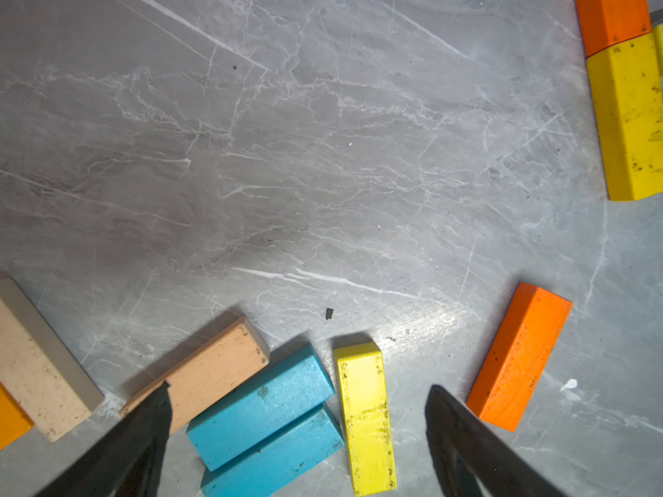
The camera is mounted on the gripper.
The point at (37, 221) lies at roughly 14.5 centimeters from the camera.
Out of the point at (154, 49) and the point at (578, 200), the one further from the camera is the point at (578, 200).
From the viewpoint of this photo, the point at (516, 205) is 20.1 centimeters away.
